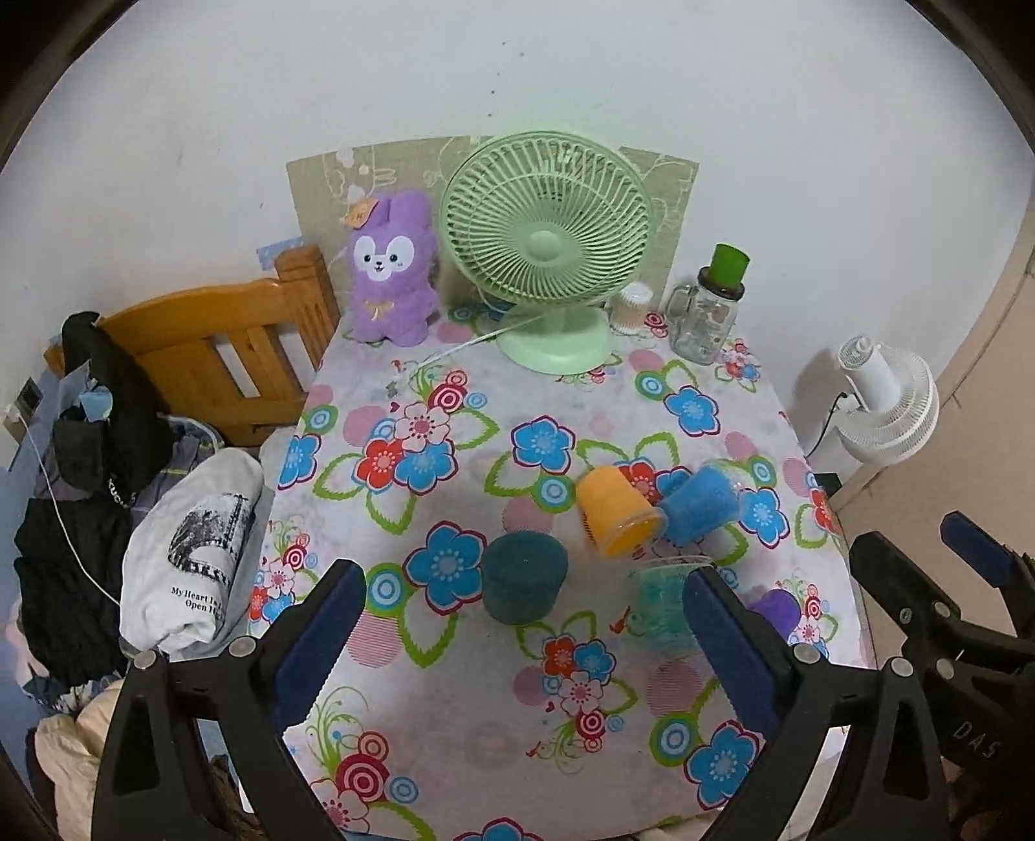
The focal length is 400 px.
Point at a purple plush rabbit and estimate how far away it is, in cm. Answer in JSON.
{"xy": [390, 259], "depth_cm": 47.5}
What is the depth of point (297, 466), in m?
0.439
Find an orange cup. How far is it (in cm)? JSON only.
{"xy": [613, 513], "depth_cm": 35.5}
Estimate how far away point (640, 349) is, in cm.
58.6
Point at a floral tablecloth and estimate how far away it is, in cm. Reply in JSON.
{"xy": [453, 712], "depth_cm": 29.8}
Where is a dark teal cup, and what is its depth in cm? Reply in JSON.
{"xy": [522, 578], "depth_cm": 27.2}
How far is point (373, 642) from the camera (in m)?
0.330
